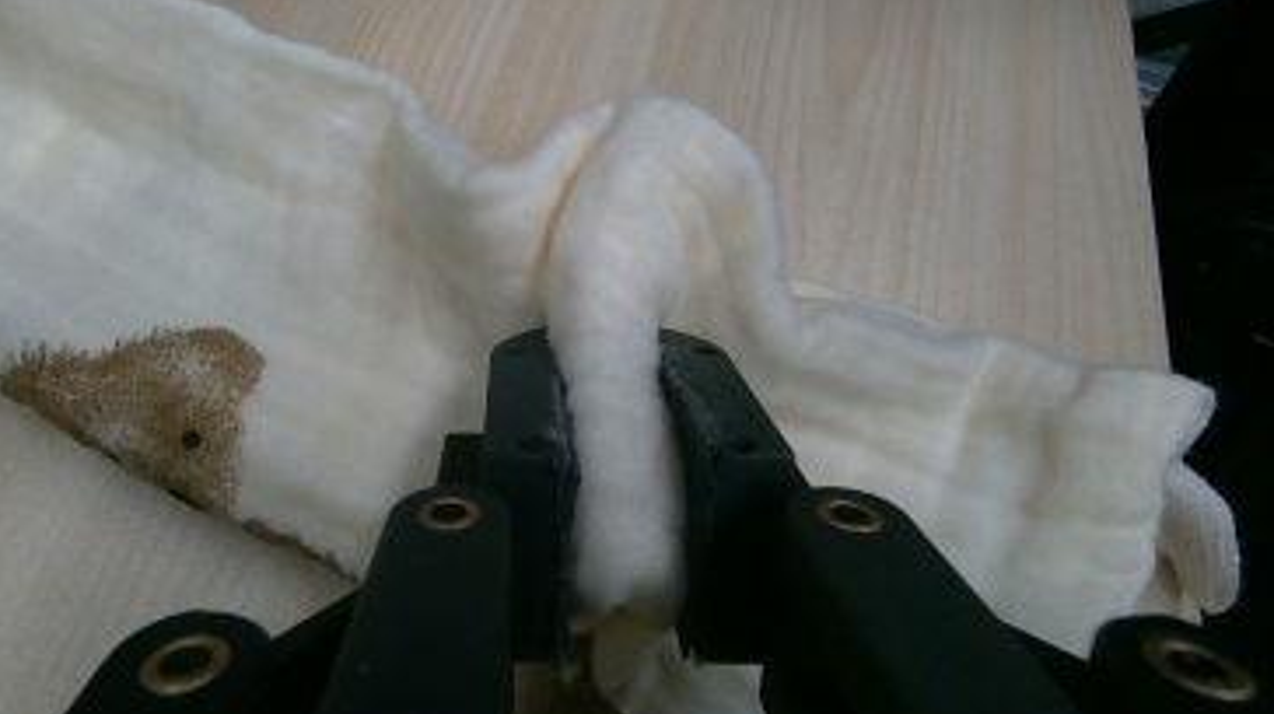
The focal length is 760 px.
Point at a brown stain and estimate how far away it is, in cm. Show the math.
Location: (145, 397)
Edge pixels: (108, 454), (178, 329)
Size in the image = √((178 - 108)² + (454 - 329)²) = 143 px
Real size ≈ 1.6 cm
Depth = focal length · real size / size in the image = 760 · 1.6 / 143 = 8.5 cm
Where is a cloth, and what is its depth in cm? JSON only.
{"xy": [145, 215], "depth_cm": 10.0}
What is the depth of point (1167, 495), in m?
0.098
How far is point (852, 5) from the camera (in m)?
0.167
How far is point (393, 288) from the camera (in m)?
0.101
